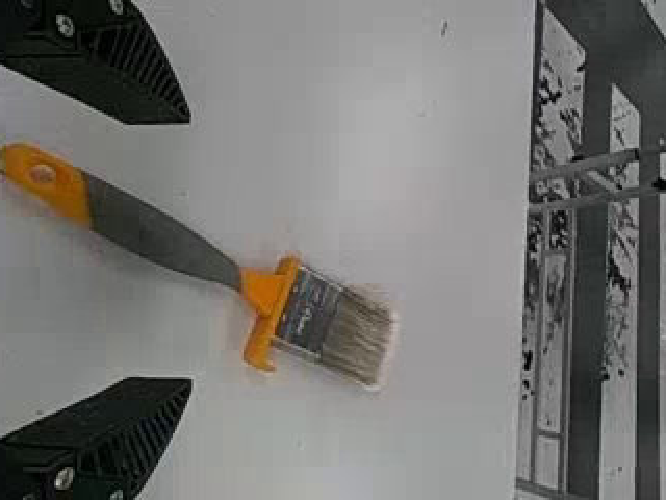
Q1. quick check: point x=292, y=361 or the brush located at x=161, y=236 closer to cam?
A1. brush located at x=161, y=236

Q2. quick check: point x=577, y=90 or point x=277, y=398 closer to cam?
A2. point x=277, y=398

Q3. quick check: point x=344, y=186 or point x=177, y=44 closer to cam?
A3. point x=177, y=44

Q4. quick check: point x=606, y=194 or point x=279, y=244 closer to cam?
A4. point x=279, y=244

Q5. What's the 3D distance point x=277, y=398 to the brush located at x=161, y=236? Use meters.
A5. 0.115

Q6. distance point x=279, y=244 and point x=606, y=194
Use meters.
A6. 1.505

